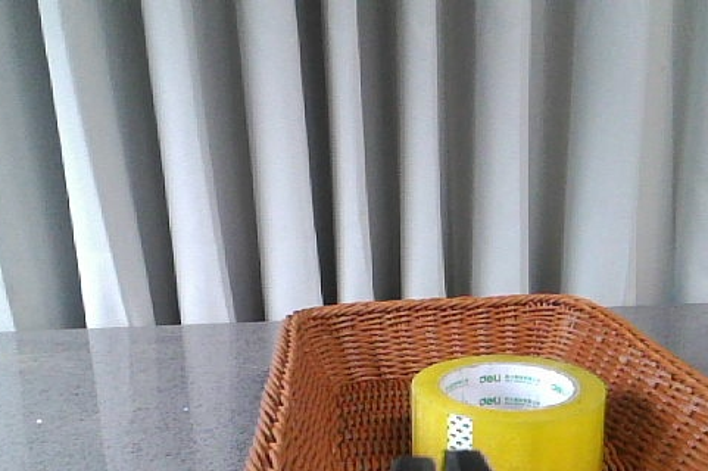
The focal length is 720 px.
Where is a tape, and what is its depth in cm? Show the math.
Pixel: (532, 412)
Opposite edges: (412, 424), (603, 435)
Size in pixels = sqrt((603 - 412)^2 + (435 - 424)^2) = 191 px
True size ≈ 10.2 cm
Distance = focal length * true size / size in pixels = 720 * 10.2 / 191 = 38.5 cm
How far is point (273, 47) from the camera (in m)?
0.678
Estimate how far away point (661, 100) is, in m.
0.727
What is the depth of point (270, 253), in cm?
74.6
